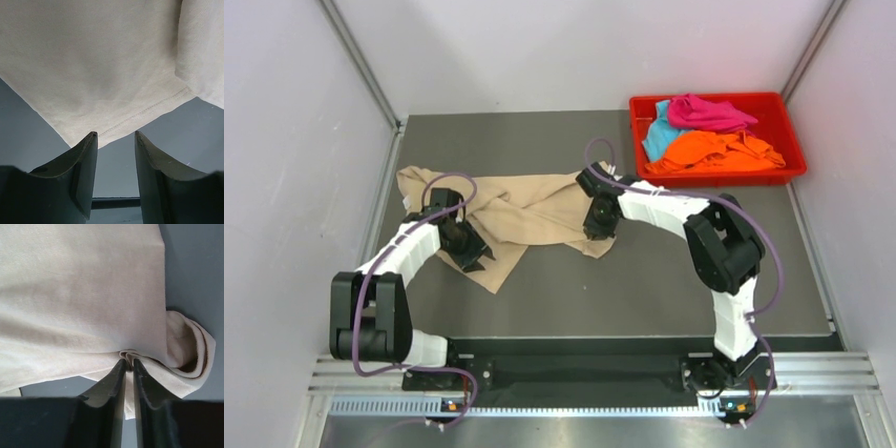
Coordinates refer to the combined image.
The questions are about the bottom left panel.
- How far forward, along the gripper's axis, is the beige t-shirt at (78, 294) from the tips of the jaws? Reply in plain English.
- The forward distance from the fingertips along the gripper's pointing direction to the beige t-shirt at (78, 294) is 2.3 centimetres.
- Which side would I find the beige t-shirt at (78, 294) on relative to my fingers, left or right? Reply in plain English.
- The beige t-shirt at (78, 294) is positioned to the gripper's left.
